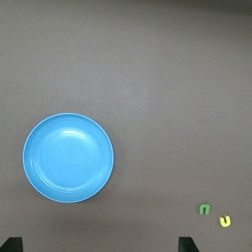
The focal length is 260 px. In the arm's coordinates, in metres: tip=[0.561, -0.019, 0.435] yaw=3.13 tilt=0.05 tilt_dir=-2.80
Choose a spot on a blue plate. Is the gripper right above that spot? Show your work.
Blue plate: pixel (68, 157)
Going straight down, the gripper lands at: (105, 157)
Error right in the image ≈ -0.081 m
Error up in the image ≈ 0.001 m
Image right, in the arm's axes = (cos(yaw), sin(yaw)) = (cos(3.13), sin(3.13)) = (-1.000, 0.012)
Image up, in the arm's axes = (-sin(yaw), cos(yaw)) = (-0.012, -1.000)
Move = error right * image right + error up * image up = -0.081 * (-1.000, 0.012) + 0.001 * (-0.012, -1.000) = (0.081, -0.002) m
New position = tip + move = (0.561, -0.019) + (0.081, -0.002) = (0.642, -0.021) m
Length of the move = sqrt(0.081^2 + (-0.002)^2) = 0.081 m
Lined up (within 0.02 m)? 0.081 >= 0.02, so no
